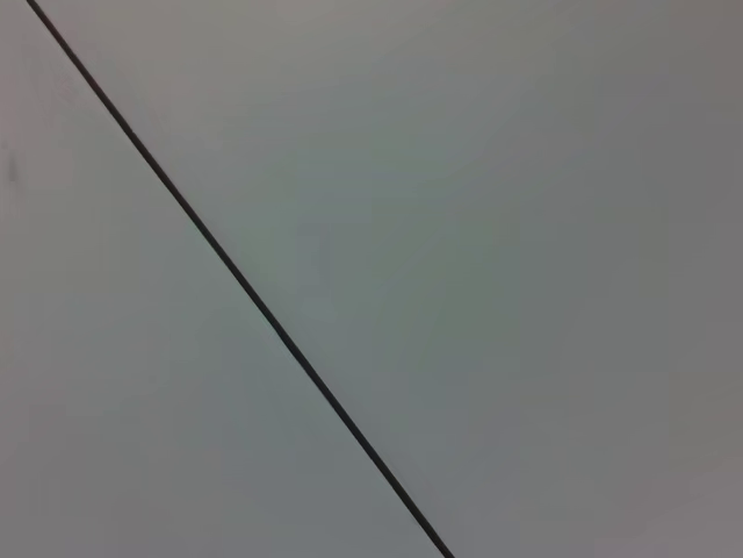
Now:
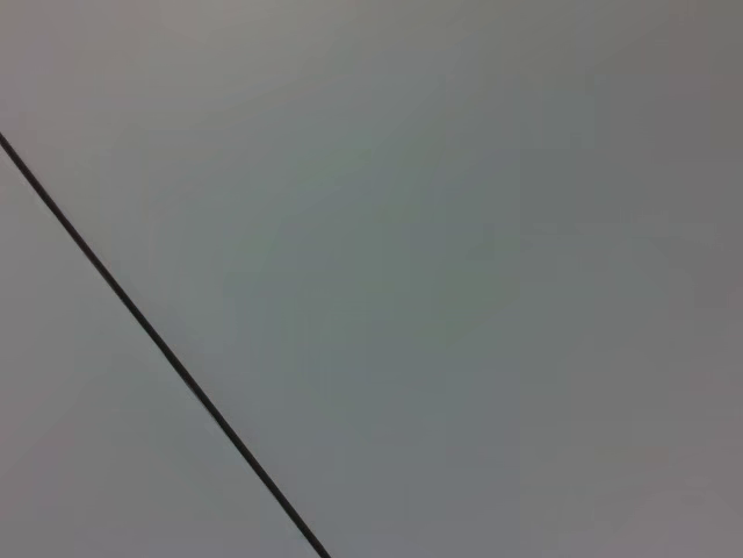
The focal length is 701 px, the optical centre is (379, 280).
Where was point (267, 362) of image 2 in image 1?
[378, 341]
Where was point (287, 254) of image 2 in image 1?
[398, 233]
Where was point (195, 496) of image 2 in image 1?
[307, 474]
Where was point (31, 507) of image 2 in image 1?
[149, 478]
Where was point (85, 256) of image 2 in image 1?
[200, 233]
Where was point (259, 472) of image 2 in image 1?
[370, 452]
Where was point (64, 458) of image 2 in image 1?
[181, 431]
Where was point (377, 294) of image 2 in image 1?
[490, 275]
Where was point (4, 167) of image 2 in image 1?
[122, 146]
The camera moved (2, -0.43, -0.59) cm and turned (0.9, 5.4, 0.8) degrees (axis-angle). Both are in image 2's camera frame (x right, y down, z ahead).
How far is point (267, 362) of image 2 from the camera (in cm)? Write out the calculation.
Same point in image 1: (378, 341)
Lens distortion: small
Without the rotation = (378, 341) rotated by (-0.9, -5.4, -0.8) degrees = (313, 353)
Disparity in x = 313 - 267 = 46 px
Pixels from centre = 313 - 379 = -66 px
Depth = (focal length · move right - pixels from centre · move ahead) / disparity = (701 · 2 - (-66) · (-0.59)) / 46 = (1402 - 38.94) / 46 = 1363.06 / 46 = 29.6 cm
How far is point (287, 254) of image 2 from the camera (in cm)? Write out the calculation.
Same point in image 1: (398, 233)
Lens distortion: small
Without the rotation = (398, 233) rotated by (-0.9, -5.4, -0.8) degrees = (331, 244)
Disparity in x = 331 - 287 = 44 px
Pixels from centre = 331 - 379 = -48 px
Depth = (focal length · move right - pixels from centre · move ahead) / disparity = (701 · 2 - (-48) · (-0.59)) / 44 = (1402 - 28.32) / 44 = 1373.68 / 44 = 31.2 cm
